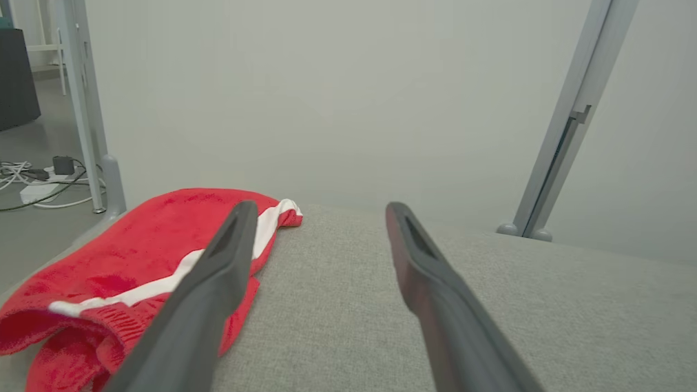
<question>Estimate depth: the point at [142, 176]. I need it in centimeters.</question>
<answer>83.5 centimeters</answer>
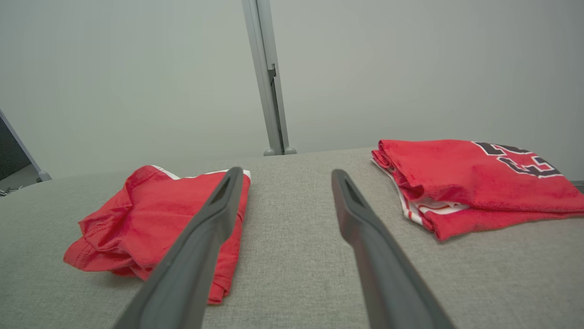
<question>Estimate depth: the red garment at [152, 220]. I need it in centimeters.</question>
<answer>22.1 centimeters</answer>
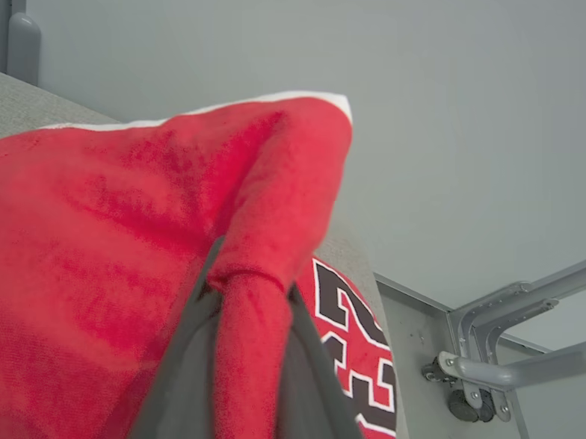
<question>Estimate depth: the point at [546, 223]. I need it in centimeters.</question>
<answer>65.4 centimeters</answer>
